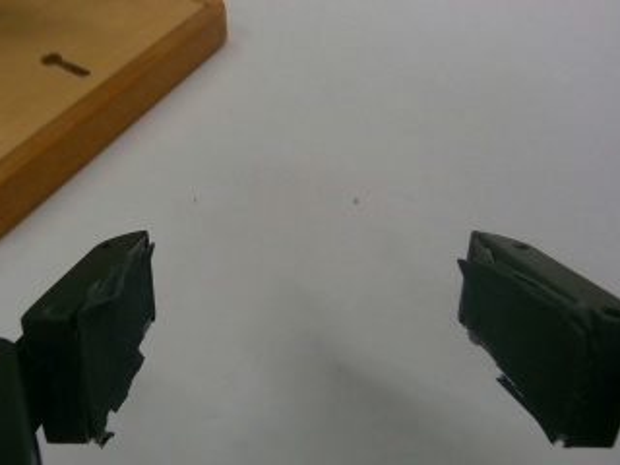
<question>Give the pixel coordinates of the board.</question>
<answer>column 26, row 107</answer>
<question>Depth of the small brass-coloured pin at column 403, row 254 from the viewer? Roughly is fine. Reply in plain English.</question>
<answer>This photo doesn't show any small brass-coloured pin.</answer>
